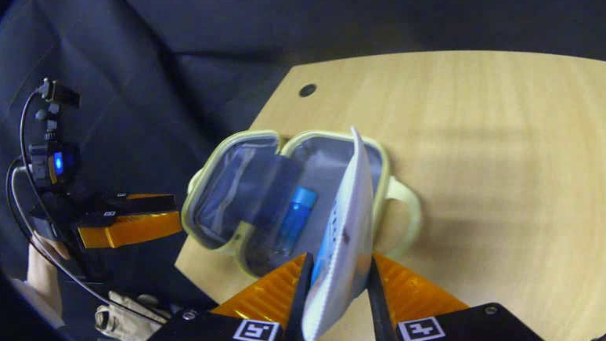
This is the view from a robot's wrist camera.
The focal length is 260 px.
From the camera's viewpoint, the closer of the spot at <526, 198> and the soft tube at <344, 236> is the soft tube at <344, 236>.
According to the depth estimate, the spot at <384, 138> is 45.0 cm from the camera.
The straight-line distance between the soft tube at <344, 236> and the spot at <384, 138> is 38.0 cm.
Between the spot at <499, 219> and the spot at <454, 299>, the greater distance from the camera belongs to the spot at <499, 219>.
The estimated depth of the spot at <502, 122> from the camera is 32.9 cm.
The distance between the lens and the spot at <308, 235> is 41.4 cm.
